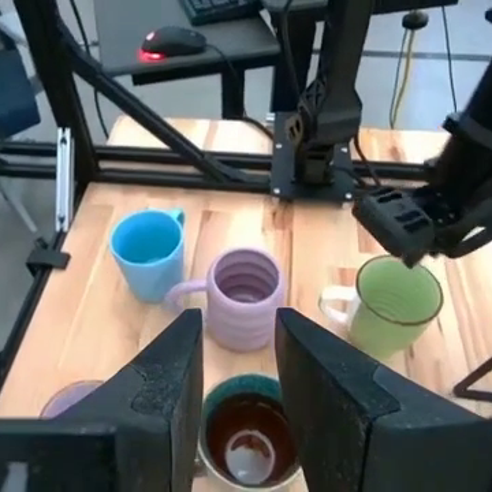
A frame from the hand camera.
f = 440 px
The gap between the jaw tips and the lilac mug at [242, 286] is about 420 mm.
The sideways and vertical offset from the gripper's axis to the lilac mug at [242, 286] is 38 mm to the right and 172 mm down.
